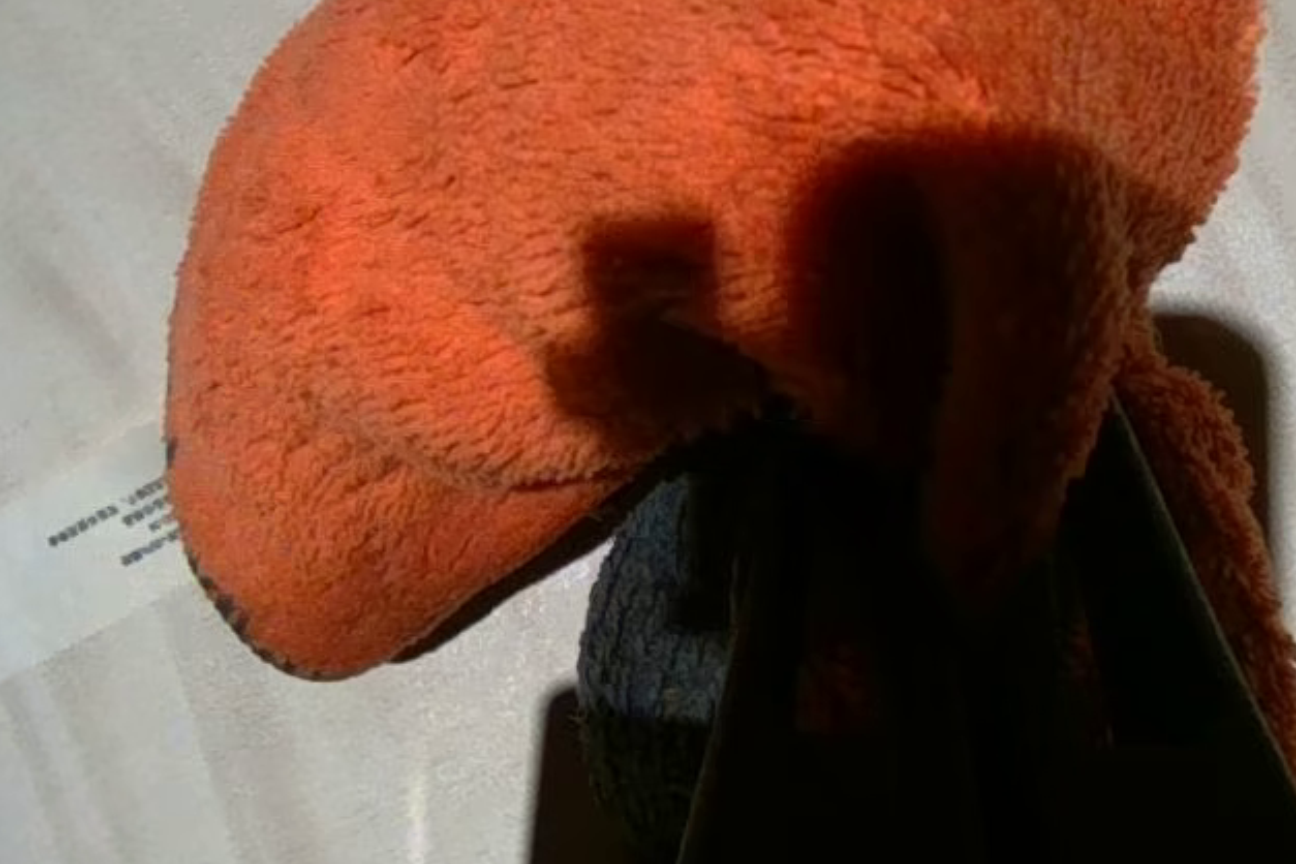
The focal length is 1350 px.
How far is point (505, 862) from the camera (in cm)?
17.1
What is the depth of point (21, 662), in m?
0.174
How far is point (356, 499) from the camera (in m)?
0.116
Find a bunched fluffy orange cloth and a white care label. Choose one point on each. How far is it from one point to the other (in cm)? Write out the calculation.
Bunched fluffy orange cloth: pixel (738, 104), depth ≈ 9.2 cm
White care label: pixel (56, 565), depth ≈ 17.5 cm
Difference across the image ≈ 10.3 cm
Depth difference = 17.5 − 9.2 = 8.3 cm
Distance = √(difference across the image² + depth difference²) = √(10.3² + 8.3²) = 13.2 cm
